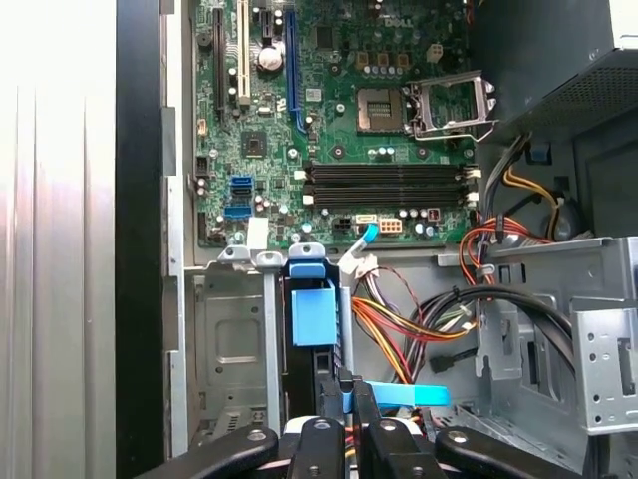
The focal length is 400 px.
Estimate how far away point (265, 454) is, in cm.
9.7
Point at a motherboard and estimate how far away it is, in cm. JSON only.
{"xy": [315, 92], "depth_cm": 34.3}
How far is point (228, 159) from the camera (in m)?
0.329
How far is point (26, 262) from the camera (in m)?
0.320
